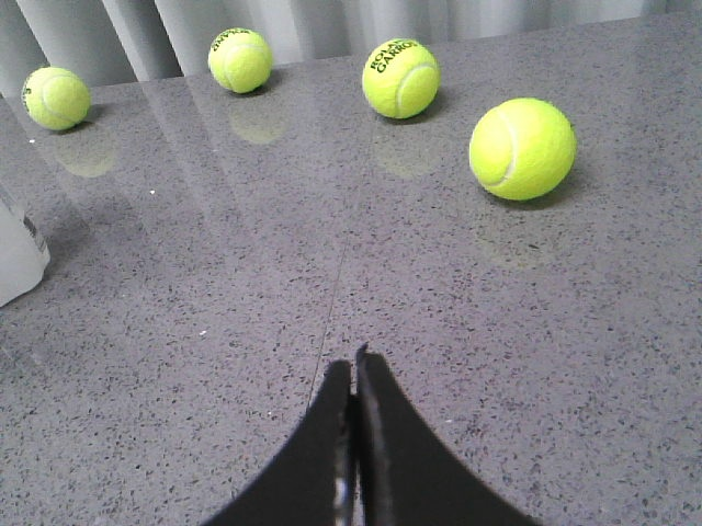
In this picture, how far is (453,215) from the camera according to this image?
1.228ft

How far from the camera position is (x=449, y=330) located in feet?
0.982

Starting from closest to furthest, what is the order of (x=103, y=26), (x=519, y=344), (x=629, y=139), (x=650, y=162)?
(x=519, y=344)
(x=650, y=162)
(x=629, y=139)
(x=103, y=26)

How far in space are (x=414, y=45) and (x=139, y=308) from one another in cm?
30.6

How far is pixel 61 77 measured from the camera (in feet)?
1.925

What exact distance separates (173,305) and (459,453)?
0.207 metres

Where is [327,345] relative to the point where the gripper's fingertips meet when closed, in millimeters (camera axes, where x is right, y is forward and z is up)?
(-14, 190, -22)

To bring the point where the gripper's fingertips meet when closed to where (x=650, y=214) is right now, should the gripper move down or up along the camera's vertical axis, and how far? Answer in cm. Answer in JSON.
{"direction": "up", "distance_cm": 5.4}

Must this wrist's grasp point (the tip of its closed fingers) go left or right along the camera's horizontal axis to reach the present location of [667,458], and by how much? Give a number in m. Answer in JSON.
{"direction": "right", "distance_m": 0.131}

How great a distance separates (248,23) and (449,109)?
305 mm

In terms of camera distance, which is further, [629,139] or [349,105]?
[349,105]

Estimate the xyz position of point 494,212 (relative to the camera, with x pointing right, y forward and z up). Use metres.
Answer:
(0.100, 0.369, 0.026)

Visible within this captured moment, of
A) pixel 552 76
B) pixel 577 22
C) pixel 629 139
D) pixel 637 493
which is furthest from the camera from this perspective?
pixel 577 22

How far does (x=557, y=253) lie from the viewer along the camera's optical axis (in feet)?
1.079

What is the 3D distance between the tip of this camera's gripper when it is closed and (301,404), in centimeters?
17.3

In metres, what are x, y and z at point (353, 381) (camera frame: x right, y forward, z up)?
(0.002, 0.190, -0.046)

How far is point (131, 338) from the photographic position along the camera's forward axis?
1.120 feet

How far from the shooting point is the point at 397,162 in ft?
1.446

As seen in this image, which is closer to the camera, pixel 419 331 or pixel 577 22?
pixel 419 331

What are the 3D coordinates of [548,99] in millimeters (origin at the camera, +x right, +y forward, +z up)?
(175, 472, 131)

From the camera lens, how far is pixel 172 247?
40.8 centimetres

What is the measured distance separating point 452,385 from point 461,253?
99 mm

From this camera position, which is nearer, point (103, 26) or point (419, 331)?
point (419, 331)

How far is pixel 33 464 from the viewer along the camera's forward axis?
283 mm

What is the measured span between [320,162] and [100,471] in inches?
11.21

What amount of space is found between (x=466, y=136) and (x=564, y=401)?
0.256m

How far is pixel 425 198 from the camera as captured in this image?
15.59 inches
